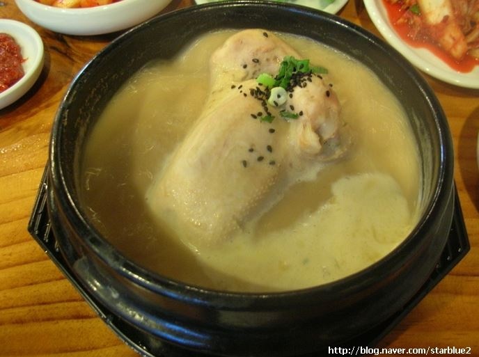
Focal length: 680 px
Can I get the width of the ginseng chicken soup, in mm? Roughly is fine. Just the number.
167
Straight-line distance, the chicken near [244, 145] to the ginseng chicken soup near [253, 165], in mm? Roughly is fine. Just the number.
11
